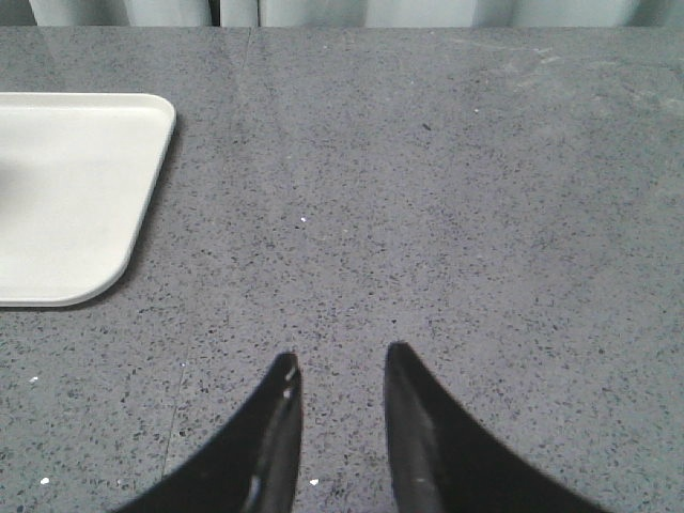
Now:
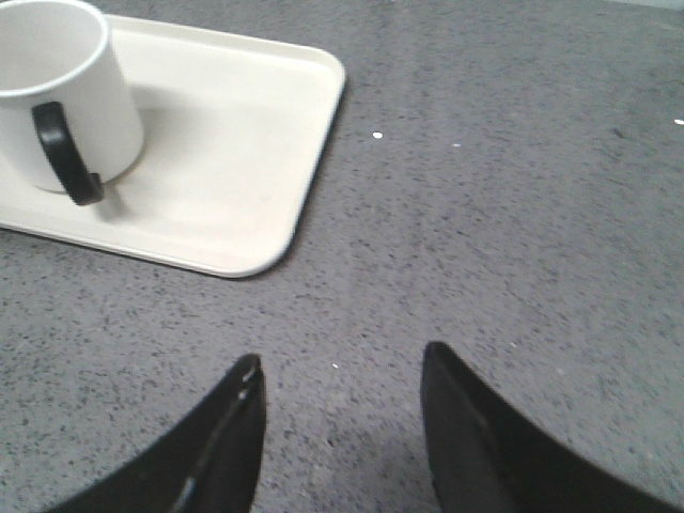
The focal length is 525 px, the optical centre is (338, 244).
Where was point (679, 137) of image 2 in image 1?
[475, 122]
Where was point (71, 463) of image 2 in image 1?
out of view
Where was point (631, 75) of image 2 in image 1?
[432, 81]
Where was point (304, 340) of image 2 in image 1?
[149, 348]
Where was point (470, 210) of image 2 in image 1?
[304, 207]
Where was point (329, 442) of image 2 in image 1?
[181, 434]
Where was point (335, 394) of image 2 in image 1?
[184, 389]
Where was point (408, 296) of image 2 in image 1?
[252, 289]
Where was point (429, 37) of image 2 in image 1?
[255, 75]
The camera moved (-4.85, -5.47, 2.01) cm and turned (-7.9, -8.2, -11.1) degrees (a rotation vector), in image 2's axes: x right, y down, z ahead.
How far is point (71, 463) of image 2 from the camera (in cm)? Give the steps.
Match in image 1: out of view, so can't triangulate
Depth ≈ 25.6 cm
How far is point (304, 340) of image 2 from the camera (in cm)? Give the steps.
Match in image 1: (149, 348)
Lens distortion: small
Corrected for the turn = (149, 348) rotated by (7.9, 8.2, 11.1) degrees = (223, 243)
Shift in y = 243 − 340 = -97 px
Pixels from centre = 243 − 244 = -1 px
Depth = (focal length × move down − pixels from centre × move ahead) / shift = (525 × (-5.47) − (-1) × 2.01) / (-97) = (-2871.75 − (-2.01)) / (-97) = -2869.74 / (-97) = 29.6 cm
